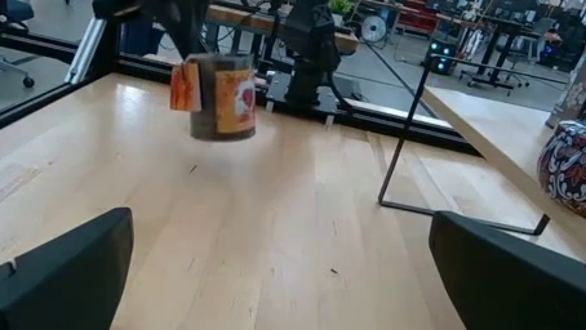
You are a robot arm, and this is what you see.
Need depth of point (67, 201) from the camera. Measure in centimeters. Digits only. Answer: 36
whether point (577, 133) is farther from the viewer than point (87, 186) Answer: no
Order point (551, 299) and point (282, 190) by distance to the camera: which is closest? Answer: point (551, 299)
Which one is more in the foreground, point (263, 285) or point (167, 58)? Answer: point (263, 285)
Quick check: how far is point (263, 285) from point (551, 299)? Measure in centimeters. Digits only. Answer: 28
